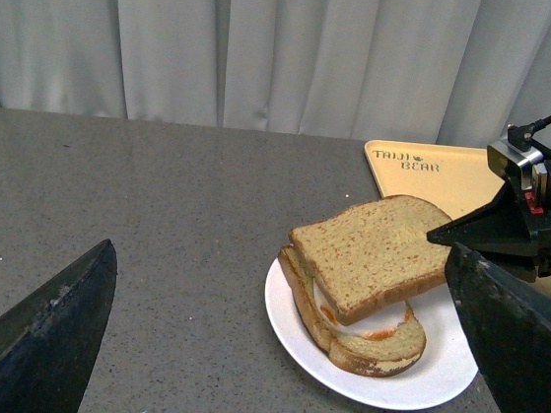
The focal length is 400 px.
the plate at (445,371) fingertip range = 310 millimeters
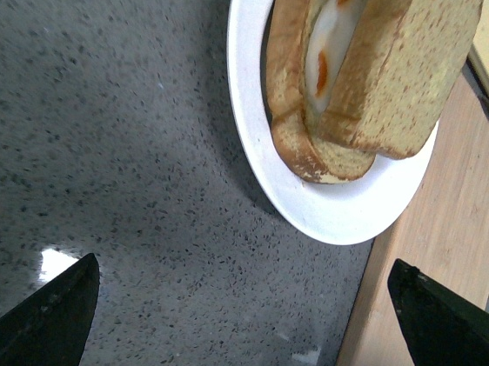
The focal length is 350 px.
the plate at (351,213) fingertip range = 146 millimeters
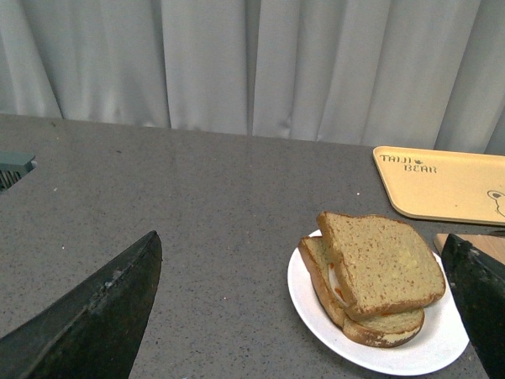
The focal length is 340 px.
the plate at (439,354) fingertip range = 305 millimeters
